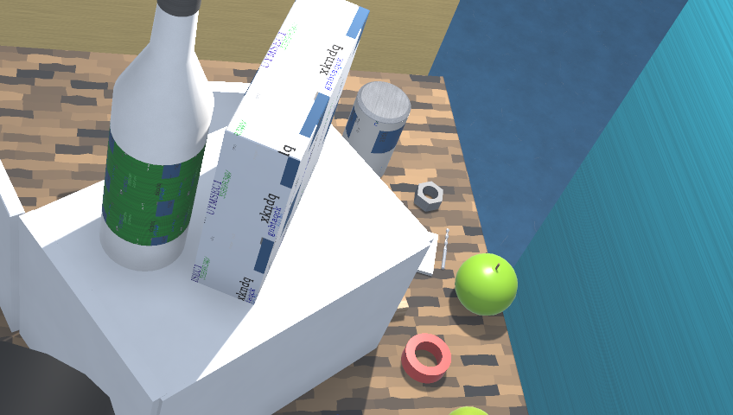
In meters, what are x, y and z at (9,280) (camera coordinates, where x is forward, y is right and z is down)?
(1.011, -0.342, 0.070)

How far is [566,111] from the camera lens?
270.5cm

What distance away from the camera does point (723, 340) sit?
1.341m

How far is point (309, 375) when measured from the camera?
108.6cm

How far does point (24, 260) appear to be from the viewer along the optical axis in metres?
0.967

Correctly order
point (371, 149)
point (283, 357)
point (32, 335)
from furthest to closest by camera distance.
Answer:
point (371, 149) > point (32, 335) > point (283, 357)

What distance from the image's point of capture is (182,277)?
93.2cm

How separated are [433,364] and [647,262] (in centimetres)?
47.2

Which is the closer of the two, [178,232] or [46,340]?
[178,232]

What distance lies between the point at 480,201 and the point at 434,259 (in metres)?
1.195

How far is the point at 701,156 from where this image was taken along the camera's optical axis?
1.398 meters

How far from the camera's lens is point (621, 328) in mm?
1578

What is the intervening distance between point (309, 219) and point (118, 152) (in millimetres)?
240

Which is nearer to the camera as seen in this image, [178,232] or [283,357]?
[178,232]

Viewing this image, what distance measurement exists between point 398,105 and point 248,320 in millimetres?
413

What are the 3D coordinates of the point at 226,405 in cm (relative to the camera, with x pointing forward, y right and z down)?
(97.8, -12.9, 18.3)

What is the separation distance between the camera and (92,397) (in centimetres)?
59.2
